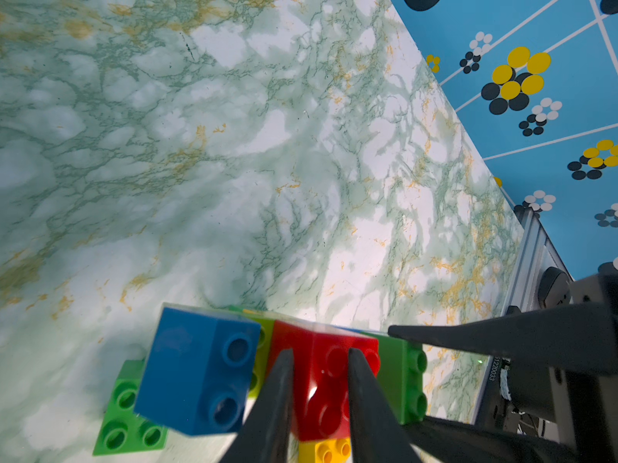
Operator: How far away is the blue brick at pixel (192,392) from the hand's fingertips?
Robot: 4.0 cm.
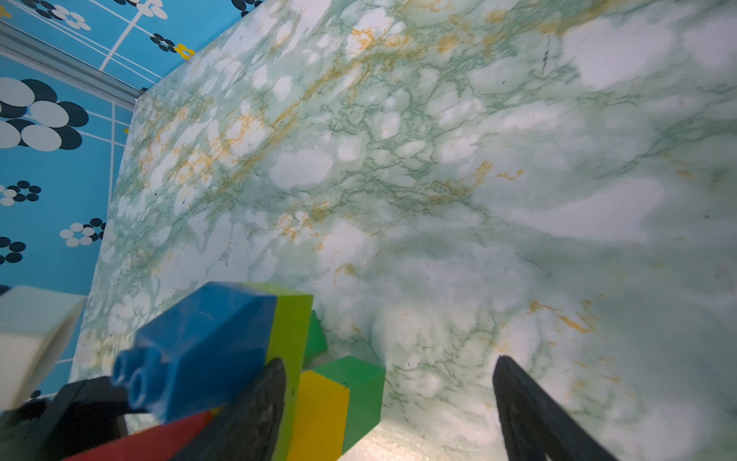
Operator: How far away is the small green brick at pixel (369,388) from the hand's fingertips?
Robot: 6.9 cm.
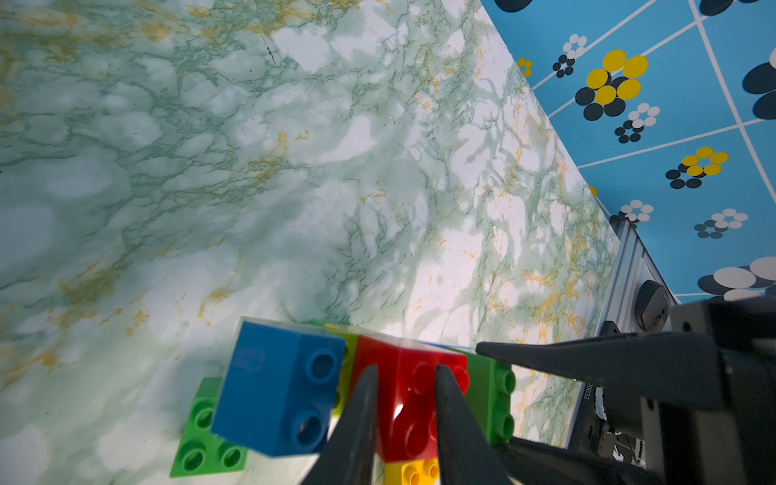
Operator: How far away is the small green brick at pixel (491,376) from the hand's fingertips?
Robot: 4.8 cm.
